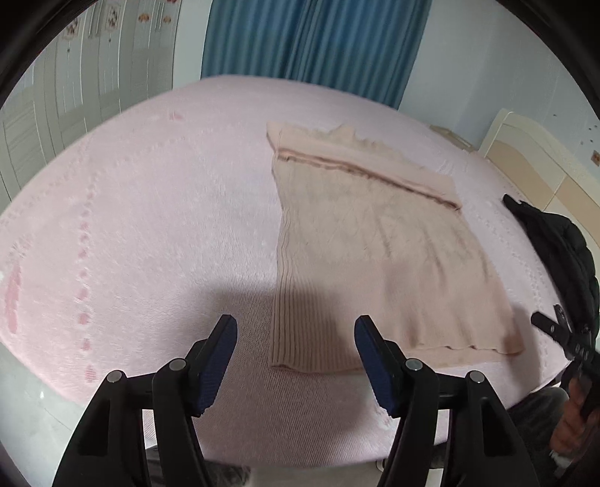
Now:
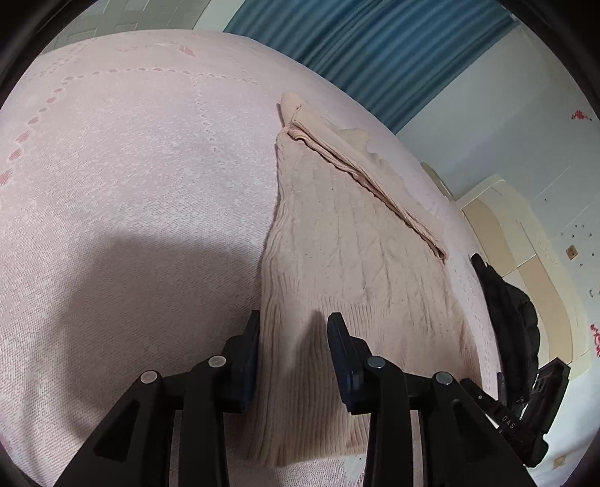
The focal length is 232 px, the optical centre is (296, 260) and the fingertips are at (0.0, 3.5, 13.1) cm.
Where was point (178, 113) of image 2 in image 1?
[191, 176]
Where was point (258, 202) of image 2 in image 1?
[266, 218]
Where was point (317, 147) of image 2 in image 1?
[304, 158]
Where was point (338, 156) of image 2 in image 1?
[325, 159]
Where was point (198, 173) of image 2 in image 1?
[217, 214]
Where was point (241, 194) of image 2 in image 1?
[251, 218]
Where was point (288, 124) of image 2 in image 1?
[277, 149]
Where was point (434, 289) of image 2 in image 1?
[448, 238]
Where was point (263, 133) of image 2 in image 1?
[259, 165]
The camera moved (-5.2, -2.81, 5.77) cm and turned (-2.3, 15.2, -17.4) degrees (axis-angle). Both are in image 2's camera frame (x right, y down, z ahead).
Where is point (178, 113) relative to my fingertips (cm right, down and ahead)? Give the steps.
Match in image 1: (191, 176)
Lens distortion: too large to triangulate
Depth: about 17.2 cm
Right of the camera: about -11.6 cm
Down from the camera: about -14.5 cm
From the fingertips = (right, down, depth) - fingertips = (-11.6, -14.5, 17.2) - (0.0, 3.5, 13.1) = (-11.6, -18.0, 4.1) cm
Between the fingers? no
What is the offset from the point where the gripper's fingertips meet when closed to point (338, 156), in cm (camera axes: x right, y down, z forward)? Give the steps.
Match in image 1: (325, 159)
Lens distortion: small
With the camera's turn undone = (325, 159) rotated by (2.3, -15.2, 17.4) degrees = (295, 154)
Shift in x = 295 - 338 = -43 px
Pixels from centre = 295 - 296 = -1 px
Depth = (focal length * move right - pixels from centre * move ahead) / shift = (232 * (-5.2) - (-1) * 5.77) / (-43) = (-1206.4 - (-5.77)) / (-43) = -1200.63 / (-43) = 27.9 cm
Right of the camera: about 5.5 cm
Down from the camera: about -13.7 cm
From the fingertips = (right, down, depth) - fingertips = (5.5, -13.7, 27.9) - (0.0, 3.5, 13.1) = (5.5, -17.2, 14.8) cm
Between the fingers? no
